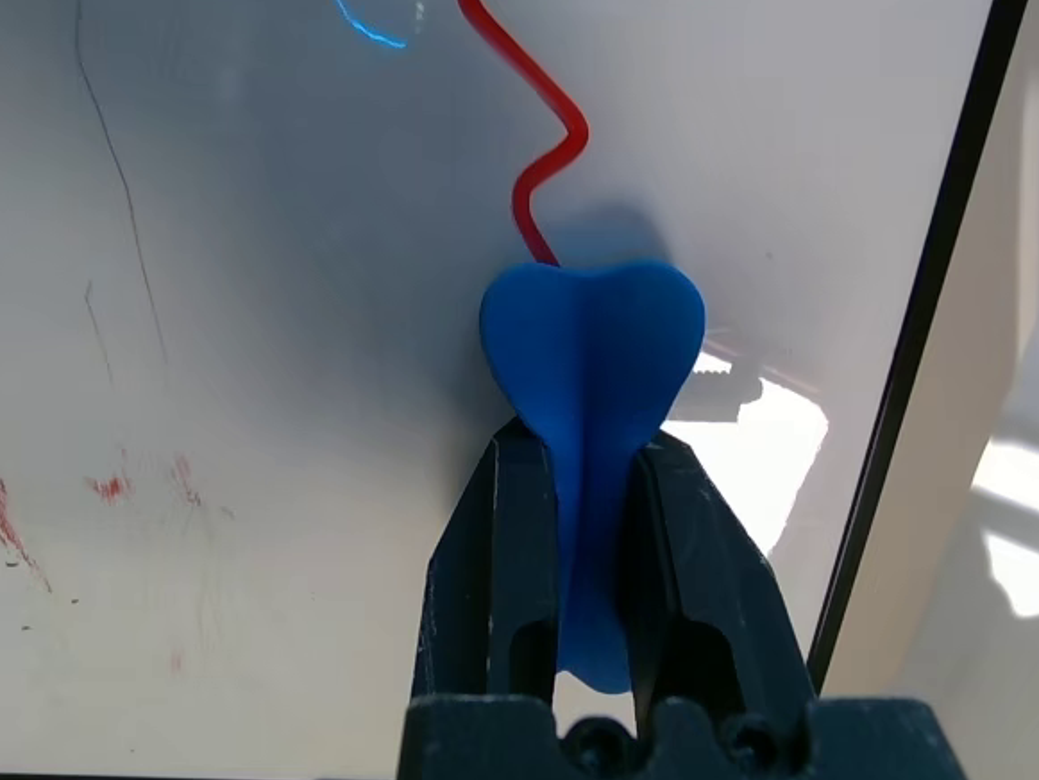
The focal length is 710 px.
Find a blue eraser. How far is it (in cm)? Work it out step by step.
Position in the image: (591, 351)
Endpoints: (592, 271), (592, 687)
Apparent span = 687 - 271 = 416 px
Real span ≈ 6.7 cm
Distance from the camera = focal length × real span / apparent span = 710 × 6.7 / 416 = 11.4 cm
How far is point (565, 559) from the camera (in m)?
0.111
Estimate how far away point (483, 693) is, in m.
0.072
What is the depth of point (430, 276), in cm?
12.8
